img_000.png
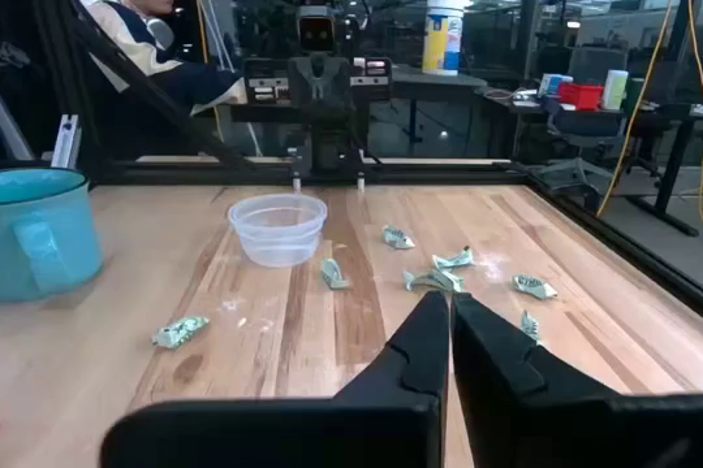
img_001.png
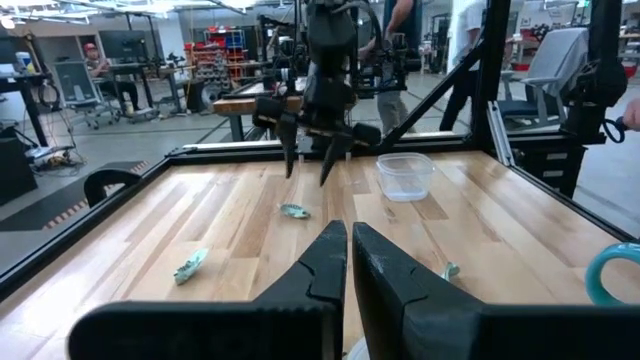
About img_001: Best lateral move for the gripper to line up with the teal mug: right.
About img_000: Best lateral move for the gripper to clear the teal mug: right.
